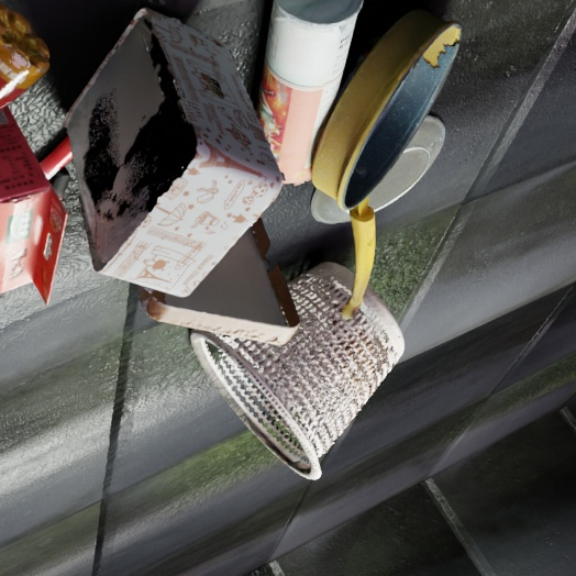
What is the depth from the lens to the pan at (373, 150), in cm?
97.5
